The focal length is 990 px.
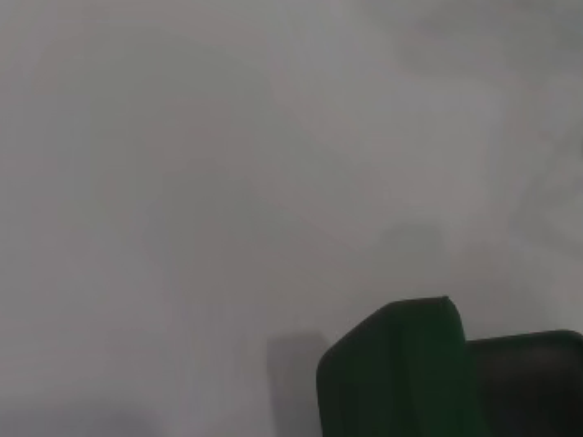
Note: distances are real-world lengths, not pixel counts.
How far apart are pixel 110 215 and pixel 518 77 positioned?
142 mm

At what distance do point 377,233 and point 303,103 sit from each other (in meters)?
0.05

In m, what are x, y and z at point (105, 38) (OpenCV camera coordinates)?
(-0.063, -0.062, 0.337)

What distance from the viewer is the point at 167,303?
0.31 metres

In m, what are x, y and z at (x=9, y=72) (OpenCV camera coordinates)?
(-0.095, -0.049, 0.331)

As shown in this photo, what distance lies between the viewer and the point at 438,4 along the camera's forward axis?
343 mm

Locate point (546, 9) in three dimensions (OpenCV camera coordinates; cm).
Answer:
(8.7, -7.2, 34.2)

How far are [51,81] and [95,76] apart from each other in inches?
0.58

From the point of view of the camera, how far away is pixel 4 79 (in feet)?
1.08

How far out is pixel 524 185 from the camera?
320mm

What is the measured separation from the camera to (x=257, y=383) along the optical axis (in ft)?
0.98

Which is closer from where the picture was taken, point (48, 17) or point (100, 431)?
point (100, 431)

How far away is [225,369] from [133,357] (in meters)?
0.03

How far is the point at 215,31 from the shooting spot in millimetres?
338

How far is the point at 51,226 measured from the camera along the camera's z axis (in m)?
0.31

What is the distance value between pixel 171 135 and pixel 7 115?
2.16 inches

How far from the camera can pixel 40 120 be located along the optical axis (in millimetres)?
326

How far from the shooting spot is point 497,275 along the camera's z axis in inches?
12.22

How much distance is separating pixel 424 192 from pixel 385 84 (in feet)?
0.13
